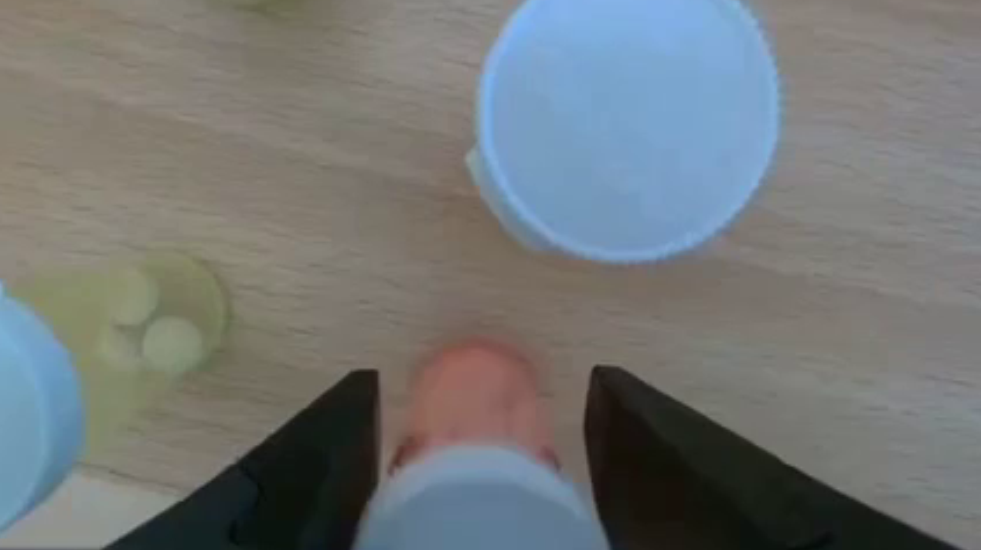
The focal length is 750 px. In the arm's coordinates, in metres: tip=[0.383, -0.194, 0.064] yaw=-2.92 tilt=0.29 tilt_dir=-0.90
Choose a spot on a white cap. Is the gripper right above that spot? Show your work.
White cap: at (481, 546)
Going straight down, the gripper lands at: (486, 401)
Gap right in the picture ≈ 0.000 m
Gap up in the picture ≈ -0.004 m
Picture right, in the arm's axes = (cos(yaw), sin(yaw)) = (cos(-2.92), sin(-2.92)) = (-0.976, -0.220)
Picture up, in the arm's axes = (-sin(yaw), cos(yaw)) = (0.220, -0.976)
Move = gap right × picture right + gap up × picture up = 0.000 × (-0.976, -0.220) + (-0.004) × (0.220, -0.976) = (-0.001, 0.004) m
New position = tip + move = (0.383, -0.194) + (-0.001, 0.004) = (0.382, -0.190) m
Length of the move = √((-0.001)² + 0.004²) = 0.004 m
Lined up (within 0.02 m)? 0.004 < 0.02, so yes
